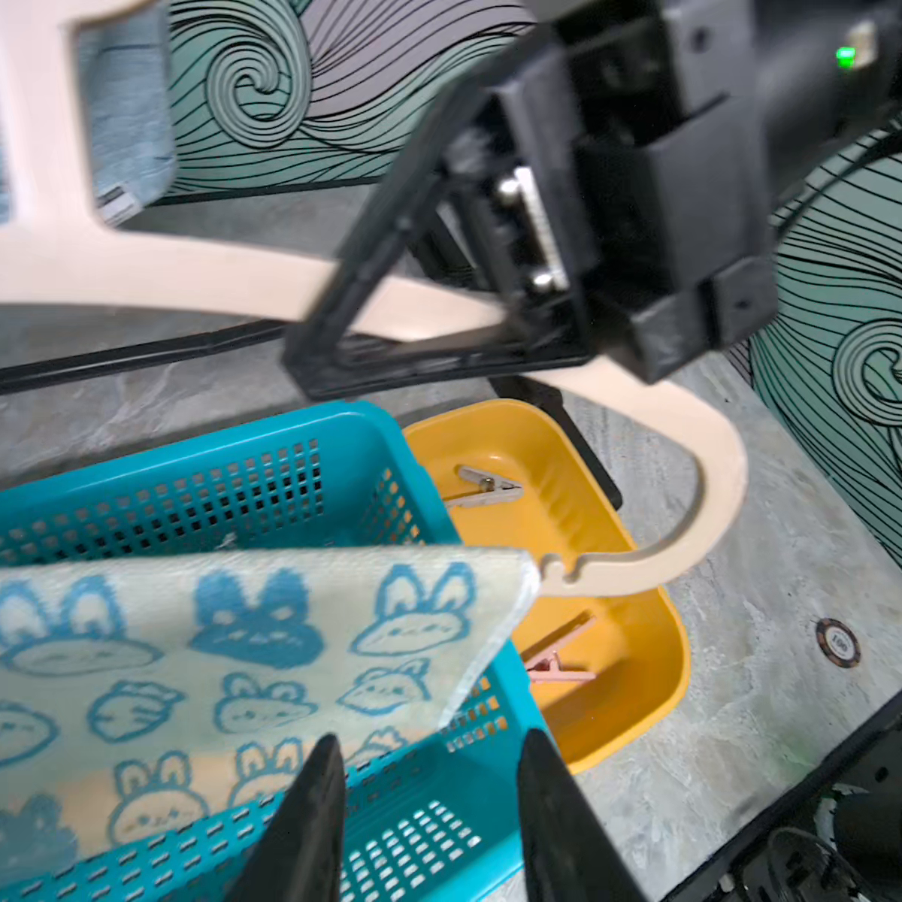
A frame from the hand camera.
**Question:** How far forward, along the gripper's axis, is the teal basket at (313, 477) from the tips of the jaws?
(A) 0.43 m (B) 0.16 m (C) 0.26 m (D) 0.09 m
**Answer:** C

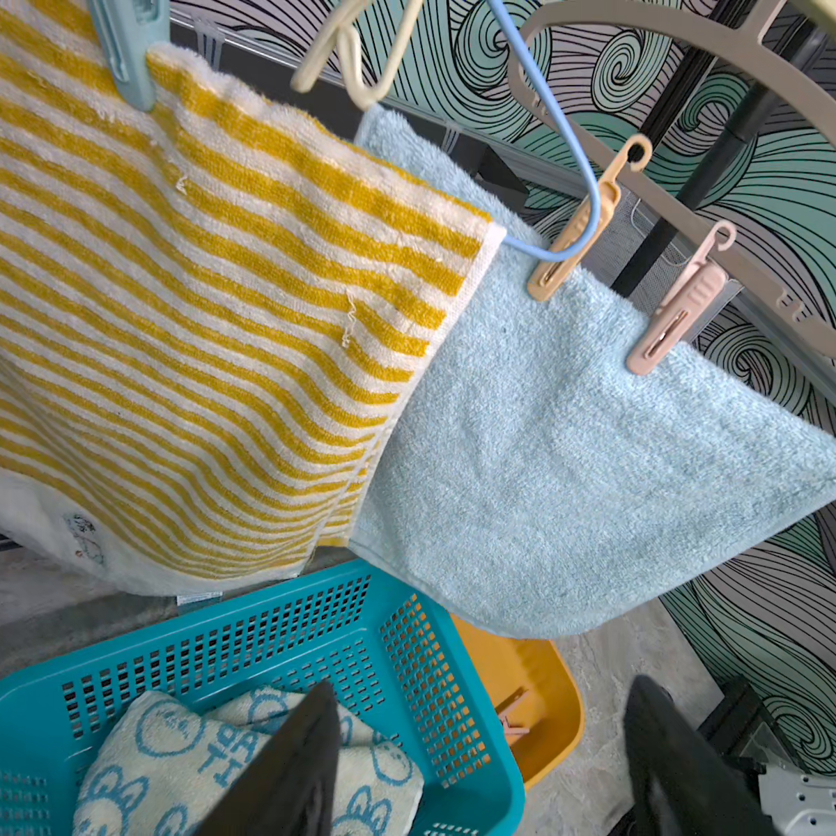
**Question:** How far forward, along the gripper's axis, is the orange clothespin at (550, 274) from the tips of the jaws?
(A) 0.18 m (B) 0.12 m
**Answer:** A

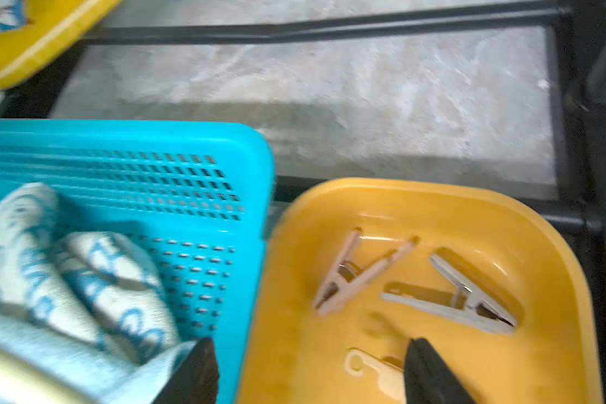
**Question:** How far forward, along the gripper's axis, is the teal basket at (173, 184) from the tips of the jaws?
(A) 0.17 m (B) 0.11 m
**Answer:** A

